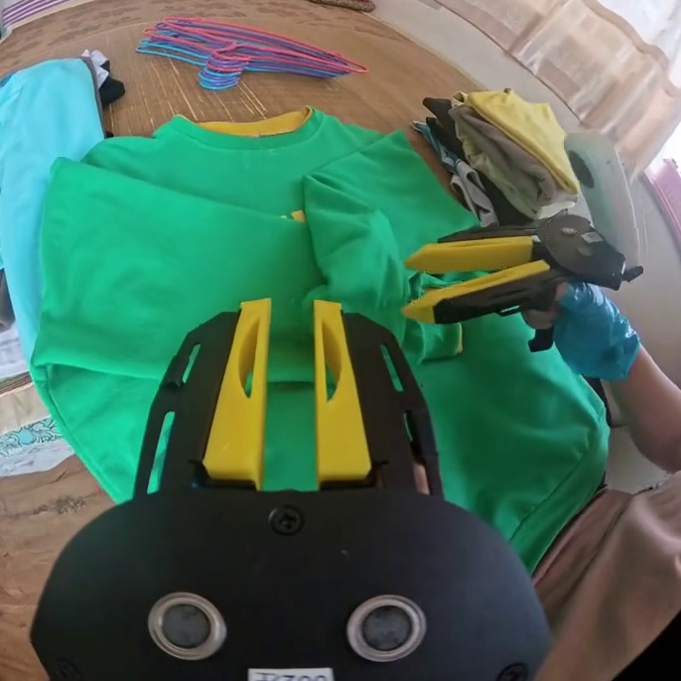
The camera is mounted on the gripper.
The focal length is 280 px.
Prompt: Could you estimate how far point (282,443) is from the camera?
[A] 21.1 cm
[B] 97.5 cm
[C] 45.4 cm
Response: [A] 21.1 cm

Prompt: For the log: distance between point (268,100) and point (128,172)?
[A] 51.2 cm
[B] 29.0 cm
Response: [B] 29.0 cm

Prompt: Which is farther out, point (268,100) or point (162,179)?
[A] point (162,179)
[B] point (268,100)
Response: [B] point (268,100)

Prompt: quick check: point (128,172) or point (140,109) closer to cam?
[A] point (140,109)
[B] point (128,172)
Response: [B] point (128,172)

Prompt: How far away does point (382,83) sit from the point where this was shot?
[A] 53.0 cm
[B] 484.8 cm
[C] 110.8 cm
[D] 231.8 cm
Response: [A] 53.0 cm

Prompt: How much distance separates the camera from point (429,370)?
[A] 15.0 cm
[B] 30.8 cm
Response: [B] 30.8 cm

